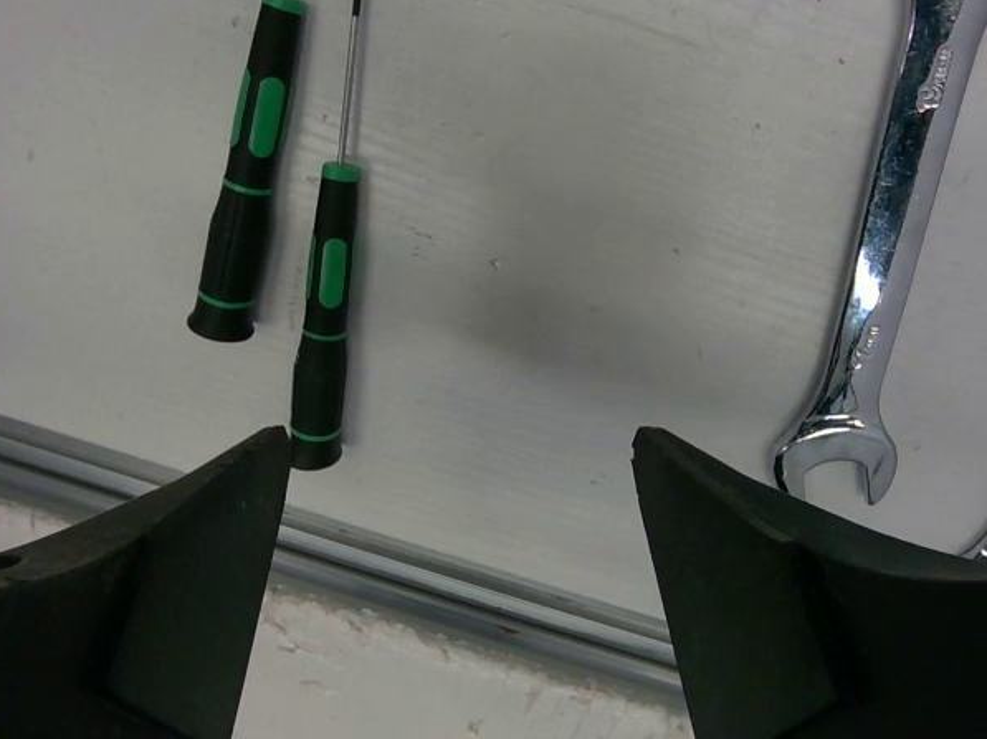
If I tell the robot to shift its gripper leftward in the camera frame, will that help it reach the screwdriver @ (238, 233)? yes
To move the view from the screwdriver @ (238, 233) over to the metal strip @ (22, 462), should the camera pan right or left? left
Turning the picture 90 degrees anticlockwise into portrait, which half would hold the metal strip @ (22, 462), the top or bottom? bottom
